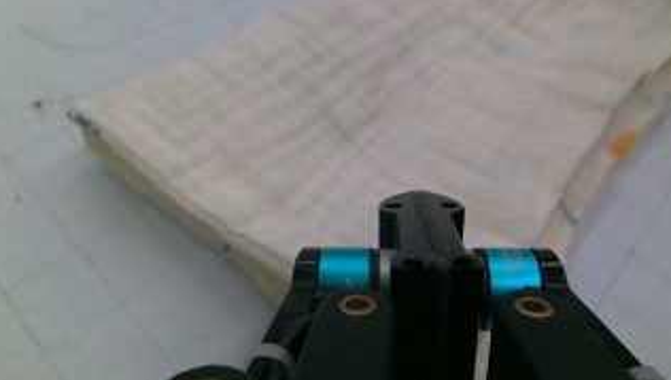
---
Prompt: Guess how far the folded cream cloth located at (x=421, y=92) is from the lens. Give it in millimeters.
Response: 187 mm.

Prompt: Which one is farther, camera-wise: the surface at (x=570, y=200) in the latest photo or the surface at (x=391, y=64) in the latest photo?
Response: The surface at (x=391, y=64) in the latest photo.

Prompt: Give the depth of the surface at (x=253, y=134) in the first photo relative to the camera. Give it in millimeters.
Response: 168 mm.

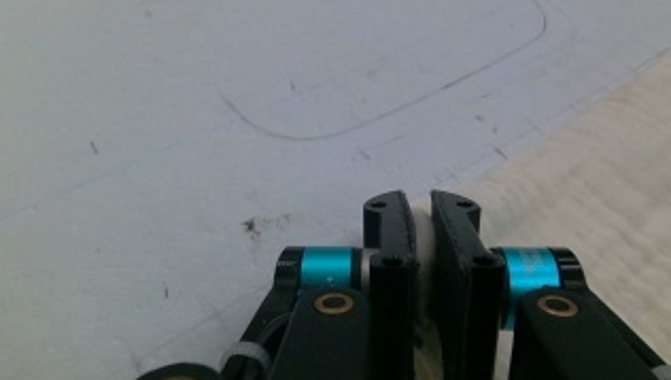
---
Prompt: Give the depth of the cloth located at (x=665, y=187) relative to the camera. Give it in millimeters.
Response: 141 mm.

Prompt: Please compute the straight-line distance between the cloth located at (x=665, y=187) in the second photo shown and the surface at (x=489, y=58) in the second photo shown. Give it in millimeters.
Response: 80 mm.

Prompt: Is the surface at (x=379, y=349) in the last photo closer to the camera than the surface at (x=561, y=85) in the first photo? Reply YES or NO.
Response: YES.

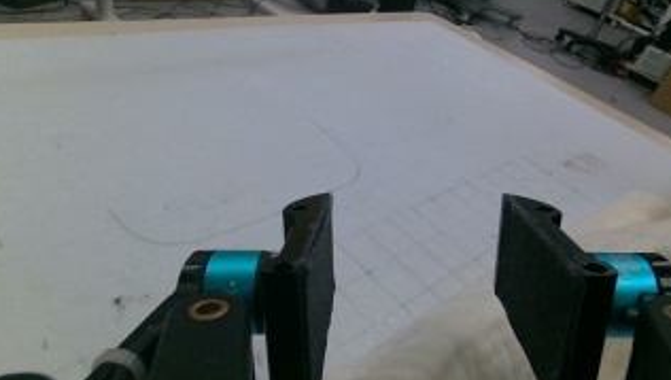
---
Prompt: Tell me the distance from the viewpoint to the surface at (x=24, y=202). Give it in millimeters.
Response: 217 mm.

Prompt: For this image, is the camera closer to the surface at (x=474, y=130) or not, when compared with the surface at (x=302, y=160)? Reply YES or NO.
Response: NO.

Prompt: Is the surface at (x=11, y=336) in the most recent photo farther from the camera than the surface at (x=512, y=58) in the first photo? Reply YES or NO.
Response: NO.

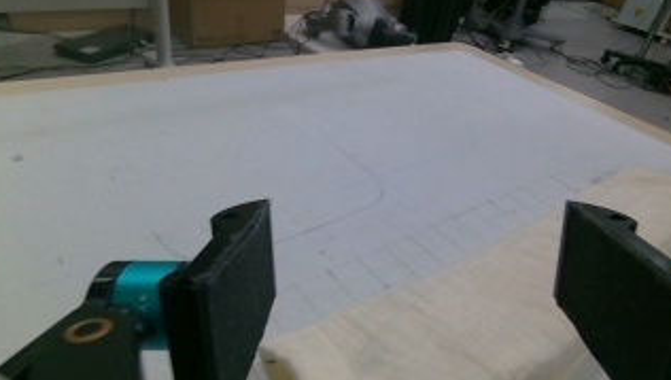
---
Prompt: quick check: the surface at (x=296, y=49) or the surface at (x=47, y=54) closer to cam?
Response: The surface at (x=47, y=54).

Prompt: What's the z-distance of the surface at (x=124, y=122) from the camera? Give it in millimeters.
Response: 341 mm.

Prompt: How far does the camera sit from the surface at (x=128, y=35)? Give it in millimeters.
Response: 2179 mm.

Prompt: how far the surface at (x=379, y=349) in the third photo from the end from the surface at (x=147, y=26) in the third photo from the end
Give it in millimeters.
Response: 164 mm.

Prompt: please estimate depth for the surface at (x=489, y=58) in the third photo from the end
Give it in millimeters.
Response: 181 mm.

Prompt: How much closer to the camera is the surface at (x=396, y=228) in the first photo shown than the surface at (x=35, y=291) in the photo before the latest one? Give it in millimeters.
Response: 87 mm.

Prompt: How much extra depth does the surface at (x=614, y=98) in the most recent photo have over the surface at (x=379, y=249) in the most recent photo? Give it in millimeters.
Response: 2356 mm.

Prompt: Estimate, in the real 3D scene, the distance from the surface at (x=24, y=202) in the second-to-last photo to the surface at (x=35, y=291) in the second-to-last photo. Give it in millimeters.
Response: 55 mm.

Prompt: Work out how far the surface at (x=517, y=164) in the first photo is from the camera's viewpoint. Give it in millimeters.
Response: 163 mm.

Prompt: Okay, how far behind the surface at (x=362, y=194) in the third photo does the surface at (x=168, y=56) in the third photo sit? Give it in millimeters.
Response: 90 mm.

